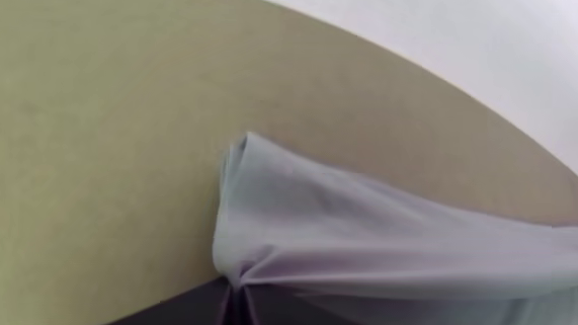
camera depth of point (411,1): 327 mm
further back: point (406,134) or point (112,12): point (406,134)
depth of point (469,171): 291 mm
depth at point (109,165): 154 mm
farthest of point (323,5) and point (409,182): point (323,5)
